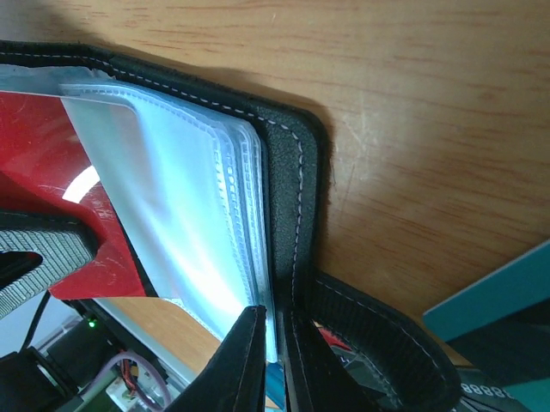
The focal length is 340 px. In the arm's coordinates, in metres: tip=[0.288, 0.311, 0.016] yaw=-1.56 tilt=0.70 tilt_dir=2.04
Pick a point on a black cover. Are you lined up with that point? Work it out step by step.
Black cover: pixel (418, 378)
Spot straight below the gripper: (274, 323)
Error right in the picture ≈ 0.036 m
Error up in the picture ≈ 0.012 m (measured parallel to the ground, though from here the point appears below the landing spot)
Picture right, in the arm's axes = (cos(yaw), sin(yaw)) = (cos(-1.56), sin(-1.56)) = (0.011, -1.000)
Picture up, in the arm's axes = (-sin(yaw), cos(yaw)) = (1.000, 0.011)
Move = error right × picture right + error up × picture up = 0.036 × (0.011, -1.000) + 0.012 × (1.000, 0.011) = (0.012, -0.036) m
Target = tip + move = (0.288, 0.311) + (0.012, -0.036) = (0.300, 0.275) m
Distance to move = √(0.012² + (-0.036)²) = 0.038 m
Lined up (within 0.02 m)? 0.038 ≥ 0.02, so no
